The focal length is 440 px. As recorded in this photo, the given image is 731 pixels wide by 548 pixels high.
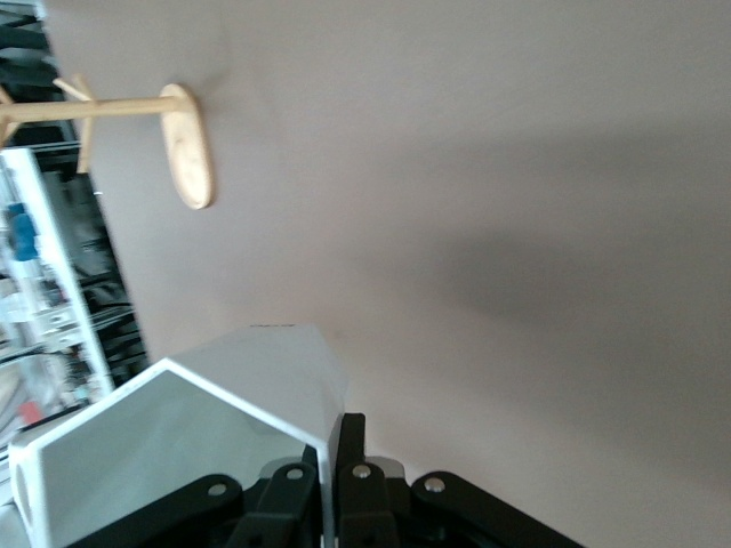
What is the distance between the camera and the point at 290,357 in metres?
0.179

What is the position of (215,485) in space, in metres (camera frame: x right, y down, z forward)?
(-0.038, 0.052, 0.109)

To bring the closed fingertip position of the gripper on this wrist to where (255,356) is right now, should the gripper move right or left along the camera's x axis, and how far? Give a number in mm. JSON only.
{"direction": "left", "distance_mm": 32}

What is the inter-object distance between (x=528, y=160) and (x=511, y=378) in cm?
22.3

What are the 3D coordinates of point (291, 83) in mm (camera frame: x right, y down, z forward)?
(-96, -241, 553)

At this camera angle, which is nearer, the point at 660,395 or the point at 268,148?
the point at 660,395

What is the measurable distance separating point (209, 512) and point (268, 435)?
92 millimetres

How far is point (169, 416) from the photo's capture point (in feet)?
0.533

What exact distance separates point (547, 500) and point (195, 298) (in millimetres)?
857

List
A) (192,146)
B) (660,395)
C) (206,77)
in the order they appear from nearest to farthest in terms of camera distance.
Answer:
(660,395) → (206,77) → (192,146)

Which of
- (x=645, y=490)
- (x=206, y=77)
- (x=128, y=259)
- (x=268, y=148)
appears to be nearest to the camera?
(x=645, y=490)

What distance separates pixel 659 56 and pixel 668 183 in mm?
83

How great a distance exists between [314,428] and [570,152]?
308 mm

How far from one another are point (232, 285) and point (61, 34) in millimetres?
871

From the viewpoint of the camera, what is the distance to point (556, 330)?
40.4 centimetres

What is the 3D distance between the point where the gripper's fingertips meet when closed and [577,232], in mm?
285

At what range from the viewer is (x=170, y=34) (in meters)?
0.731

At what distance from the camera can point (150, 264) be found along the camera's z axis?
122.8 cm

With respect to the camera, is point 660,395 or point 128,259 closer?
point 660,395

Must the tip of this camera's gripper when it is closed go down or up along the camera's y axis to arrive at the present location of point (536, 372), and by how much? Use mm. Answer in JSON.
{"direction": "down", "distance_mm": 36}

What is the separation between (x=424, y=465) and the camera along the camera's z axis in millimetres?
617

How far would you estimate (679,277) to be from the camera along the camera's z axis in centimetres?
31.9

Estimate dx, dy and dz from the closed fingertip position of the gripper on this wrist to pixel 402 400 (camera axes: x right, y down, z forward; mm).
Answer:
(58, 110, 440)

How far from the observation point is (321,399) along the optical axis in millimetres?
156

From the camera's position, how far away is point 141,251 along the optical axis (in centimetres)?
125.0

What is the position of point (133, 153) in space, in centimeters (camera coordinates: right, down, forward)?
(-55.8, -29.0, 104.1)

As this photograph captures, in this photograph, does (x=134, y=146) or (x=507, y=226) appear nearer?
(x=507, y=226)
